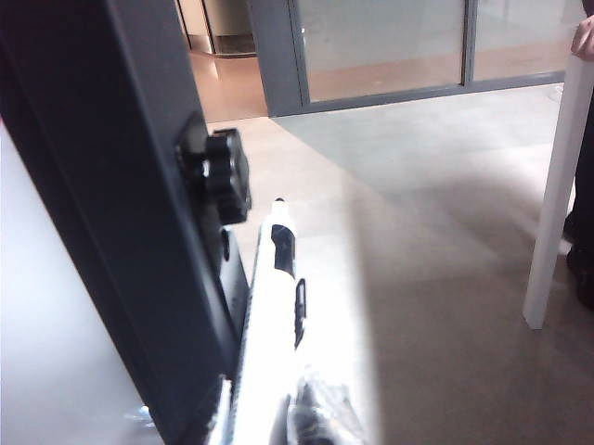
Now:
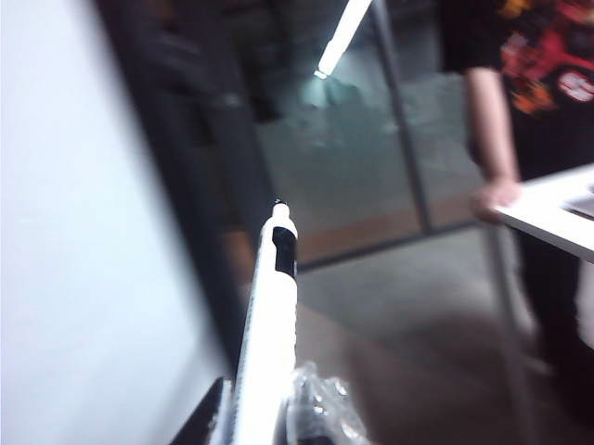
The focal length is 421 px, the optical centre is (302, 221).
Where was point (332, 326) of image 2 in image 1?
[339, 173]
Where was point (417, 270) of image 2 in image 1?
[443, 125]
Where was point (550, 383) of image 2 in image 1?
[567, 263]
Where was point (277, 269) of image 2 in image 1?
moved
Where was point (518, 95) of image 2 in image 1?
out of view
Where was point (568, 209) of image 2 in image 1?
out of view
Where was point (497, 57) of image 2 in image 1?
out of view
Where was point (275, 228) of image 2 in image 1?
moved
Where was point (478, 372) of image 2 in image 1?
[489, 240]
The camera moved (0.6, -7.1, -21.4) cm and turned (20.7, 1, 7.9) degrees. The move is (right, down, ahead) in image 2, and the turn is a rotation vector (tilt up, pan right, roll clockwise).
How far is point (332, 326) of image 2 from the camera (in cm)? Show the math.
Match in image 1: (339, 173)
Lens distortion: small
Without the rotation = (339, 173) rotated by (-20.7, -1, -7.9) degrees = (336, 323)
Disparity in x = 336 - 332 = 4 px, too small to triangulate
Depth ≈ 219.1 cm
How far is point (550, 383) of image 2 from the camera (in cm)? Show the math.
Match in image 1: (567, 263)
Lens distortion: small
Without the rotation = (567, 263) rotated by (-20.7, -1, -7.9) degrees = (595, 386)
Disparity in x = 595 - 550 = 45 px
Pixels from centre = 595 - 302 = 293 px
Depth = (focal length * move right - pixels from centre * move ahead) / disparity = (421 * 0.6 - 293 * (-21.4)) / 45 = (252.6 - (-6270.2)) / 45 = 6522.8 / 45 = 145.0 cm
